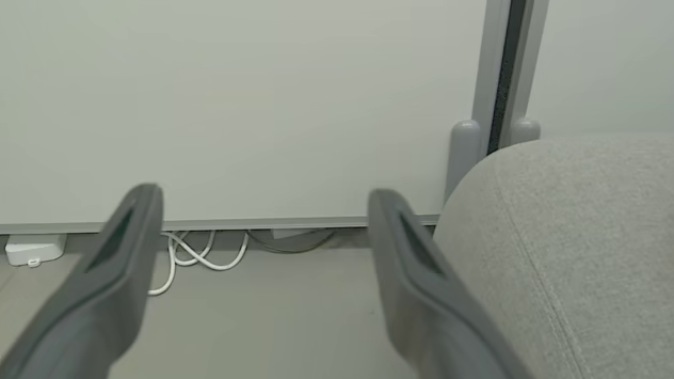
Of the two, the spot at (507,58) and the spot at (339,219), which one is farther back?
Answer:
the spot at (339,219)
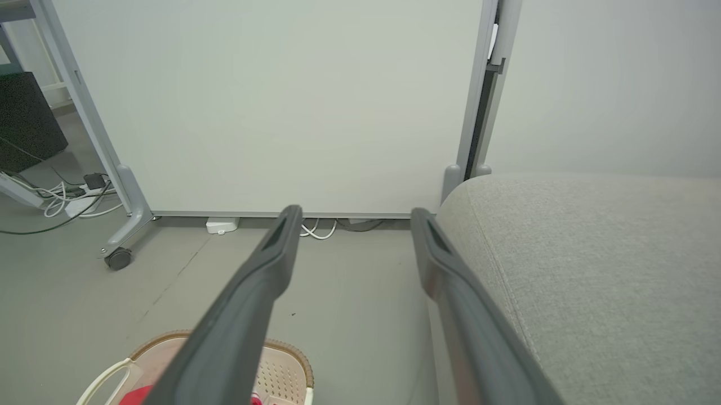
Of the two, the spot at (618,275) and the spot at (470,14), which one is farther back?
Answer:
the spot at (470,14)
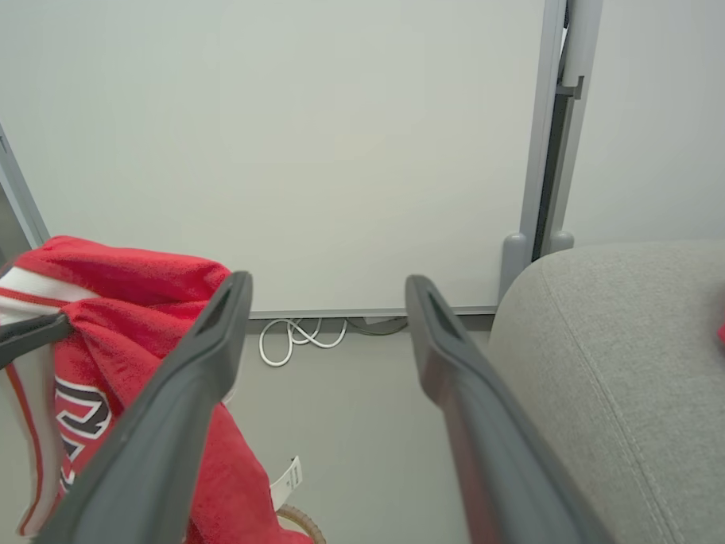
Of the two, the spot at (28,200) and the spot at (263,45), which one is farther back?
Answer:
the spot at (28,200)
